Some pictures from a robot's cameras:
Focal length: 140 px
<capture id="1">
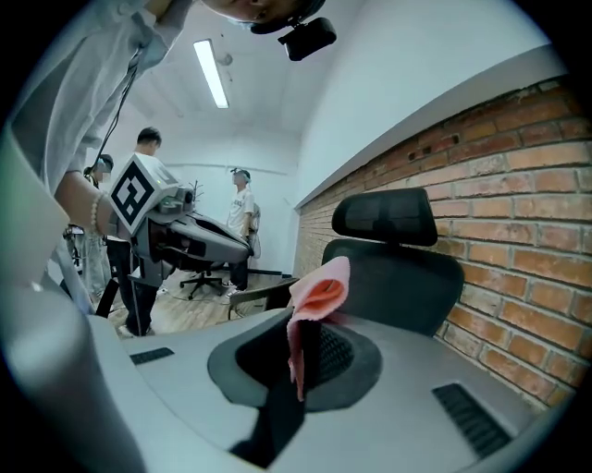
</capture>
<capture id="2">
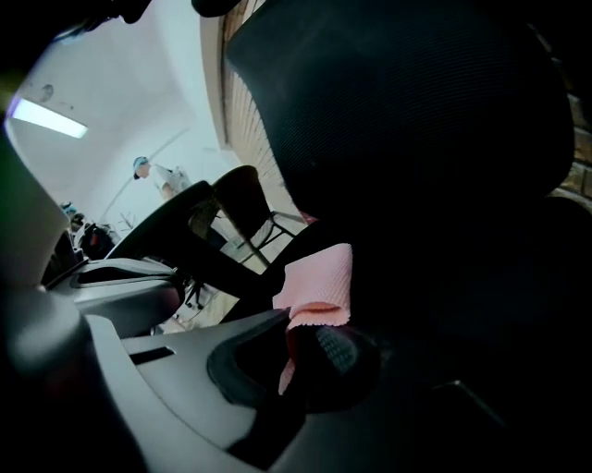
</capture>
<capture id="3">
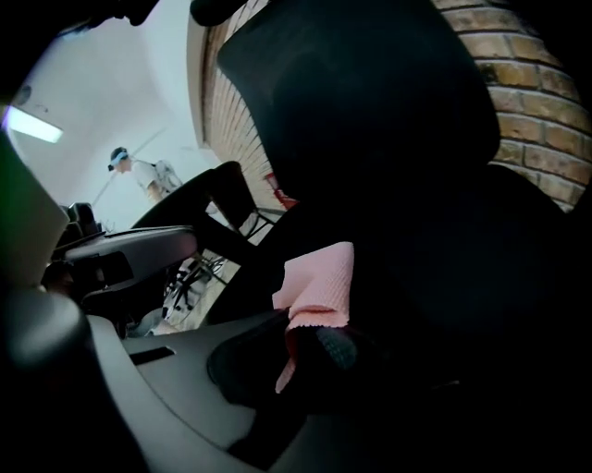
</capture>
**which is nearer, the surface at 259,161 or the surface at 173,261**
surface at 173,261

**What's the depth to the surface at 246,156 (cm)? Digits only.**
117.0

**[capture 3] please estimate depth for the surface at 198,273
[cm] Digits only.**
157.7

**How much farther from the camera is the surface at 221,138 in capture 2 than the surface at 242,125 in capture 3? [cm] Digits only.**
73.6

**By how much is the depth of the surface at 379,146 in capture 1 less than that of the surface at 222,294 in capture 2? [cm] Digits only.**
67.1

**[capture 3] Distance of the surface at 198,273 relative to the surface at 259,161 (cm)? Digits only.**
155.3

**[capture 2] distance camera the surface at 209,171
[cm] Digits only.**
189.9

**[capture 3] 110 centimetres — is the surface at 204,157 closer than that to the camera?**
No.

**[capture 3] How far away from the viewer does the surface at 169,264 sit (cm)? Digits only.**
7.4

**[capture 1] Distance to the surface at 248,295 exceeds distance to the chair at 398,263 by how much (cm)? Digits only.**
39.0

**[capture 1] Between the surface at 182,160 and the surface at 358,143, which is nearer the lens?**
surface at 358,143

